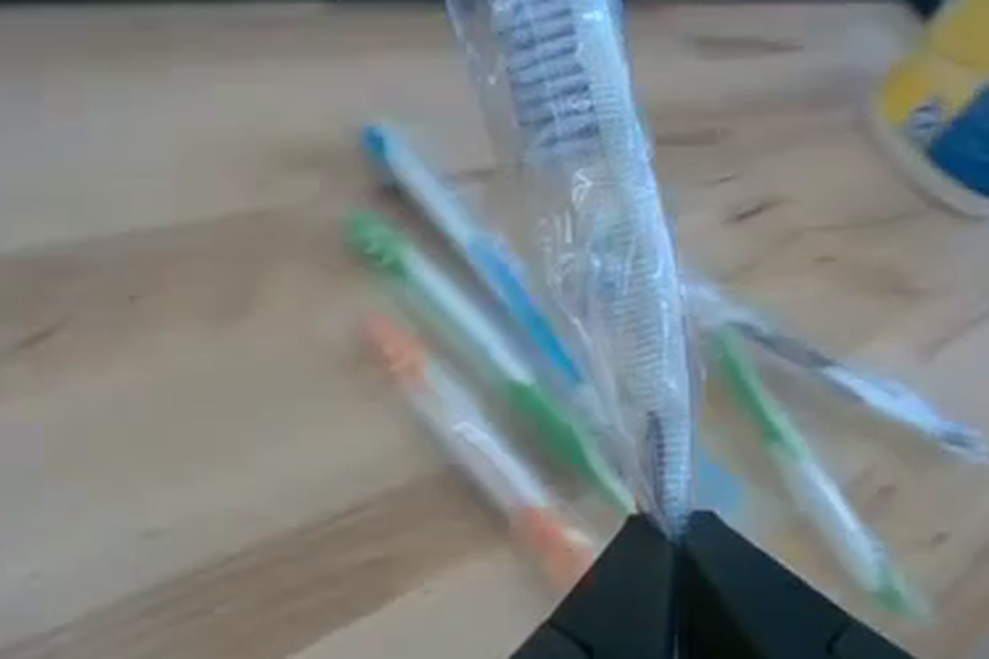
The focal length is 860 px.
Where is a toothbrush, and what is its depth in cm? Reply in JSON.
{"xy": [813, 491], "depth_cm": 31.4}
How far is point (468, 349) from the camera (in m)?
0.281
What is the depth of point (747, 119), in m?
0.446
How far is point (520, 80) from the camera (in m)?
0.120
